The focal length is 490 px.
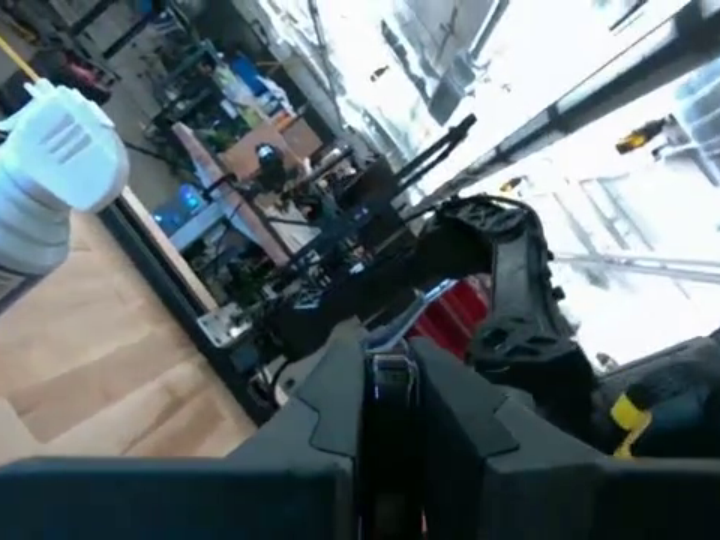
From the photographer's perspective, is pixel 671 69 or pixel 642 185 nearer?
pixel 671 69

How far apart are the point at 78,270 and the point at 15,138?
393mm

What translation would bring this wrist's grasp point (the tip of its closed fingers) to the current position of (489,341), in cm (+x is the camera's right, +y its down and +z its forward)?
(7.4, 2.3, 18.8)

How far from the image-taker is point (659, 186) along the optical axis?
3.194 m

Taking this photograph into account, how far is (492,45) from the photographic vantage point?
3750 mm

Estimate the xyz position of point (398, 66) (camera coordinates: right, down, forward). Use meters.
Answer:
(0.374, -2.032, 4.884)

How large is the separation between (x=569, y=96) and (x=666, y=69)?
79.0 centimetres

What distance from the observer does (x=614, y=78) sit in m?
2.098

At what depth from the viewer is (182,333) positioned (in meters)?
0.656

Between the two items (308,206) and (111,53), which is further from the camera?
(111,53)

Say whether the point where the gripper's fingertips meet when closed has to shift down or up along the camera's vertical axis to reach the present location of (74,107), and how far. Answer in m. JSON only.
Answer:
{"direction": "up", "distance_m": 0.087}

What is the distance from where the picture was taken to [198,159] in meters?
2.195

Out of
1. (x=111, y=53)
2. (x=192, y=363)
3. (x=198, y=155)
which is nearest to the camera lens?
(x=192, y=363)

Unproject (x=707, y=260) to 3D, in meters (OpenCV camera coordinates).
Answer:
(2.216, -0.062, 3.198)

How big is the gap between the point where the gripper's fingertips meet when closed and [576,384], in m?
0.185

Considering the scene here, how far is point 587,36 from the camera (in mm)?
2877

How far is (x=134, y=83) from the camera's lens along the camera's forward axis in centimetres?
459.7

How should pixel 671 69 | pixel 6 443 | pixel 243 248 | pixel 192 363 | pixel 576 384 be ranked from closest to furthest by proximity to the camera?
pixel 576 384, pixel 6 443, pixel 192 363, pixel 671 69, pixel 243 248

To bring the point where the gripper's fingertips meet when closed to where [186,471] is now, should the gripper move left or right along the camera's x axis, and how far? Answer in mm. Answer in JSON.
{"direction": "left", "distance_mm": 17}

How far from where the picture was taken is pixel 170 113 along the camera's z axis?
4554 millimetres

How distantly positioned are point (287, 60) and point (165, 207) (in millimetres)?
2820

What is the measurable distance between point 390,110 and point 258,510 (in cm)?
520.9

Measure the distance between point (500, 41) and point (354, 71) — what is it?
1.668 m

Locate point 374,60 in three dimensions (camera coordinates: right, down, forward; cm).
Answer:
(13.5, -208.8, 486.2)

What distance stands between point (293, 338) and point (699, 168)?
301.5 cm

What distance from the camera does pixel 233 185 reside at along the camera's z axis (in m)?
2.230
